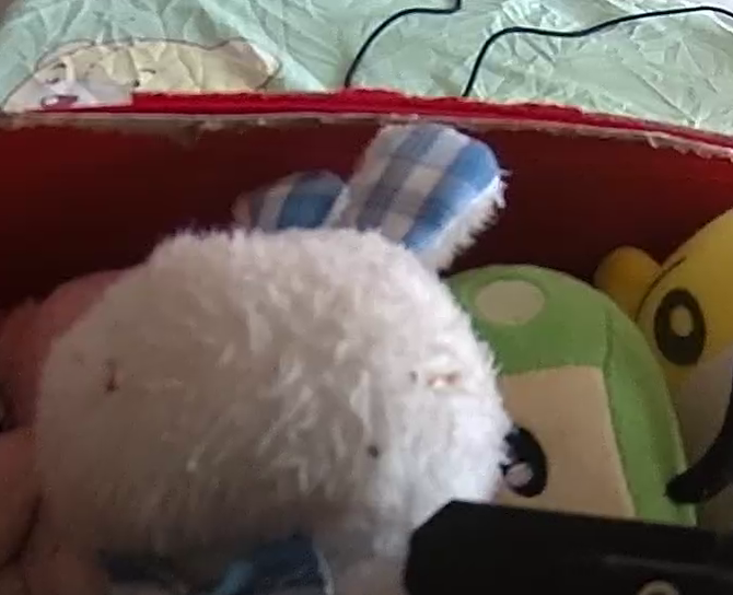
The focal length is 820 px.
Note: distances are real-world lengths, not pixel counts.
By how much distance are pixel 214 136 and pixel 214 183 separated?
0.047 ft

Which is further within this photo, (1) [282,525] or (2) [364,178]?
(2) [364,178]

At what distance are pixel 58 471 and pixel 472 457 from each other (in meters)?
0.060

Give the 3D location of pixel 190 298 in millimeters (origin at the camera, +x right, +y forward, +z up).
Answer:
(-24, 111, 0)

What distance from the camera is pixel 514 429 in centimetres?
15.3

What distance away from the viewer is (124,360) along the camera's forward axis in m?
0.110

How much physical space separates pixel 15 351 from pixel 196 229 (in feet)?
0.195

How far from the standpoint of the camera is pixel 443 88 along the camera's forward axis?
1.491 ft

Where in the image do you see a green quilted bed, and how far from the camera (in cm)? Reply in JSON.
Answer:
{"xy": [220, 3], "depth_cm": 49.7}

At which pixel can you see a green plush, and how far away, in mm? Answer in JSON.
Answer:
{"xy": [570, 396], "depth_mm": 155}

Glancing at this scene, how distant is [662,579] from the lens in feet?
0.260

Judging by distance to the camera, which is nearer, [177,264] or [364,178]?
[177,264]

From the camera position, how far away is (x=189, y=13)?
0.483 m

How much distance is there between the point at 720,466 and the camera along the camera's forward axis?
15.0 cm

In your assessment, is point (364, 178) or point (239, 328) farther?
point (364, 178)

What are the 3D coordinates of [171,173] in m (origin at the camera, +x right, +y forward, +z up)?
(-0.049, 0.204, 0.033)

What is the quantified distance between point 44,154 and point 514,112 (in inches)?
4.73

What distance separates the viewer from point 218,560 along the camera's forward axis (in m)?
0.111

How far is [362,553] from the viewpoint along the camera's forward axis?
0.110 meters
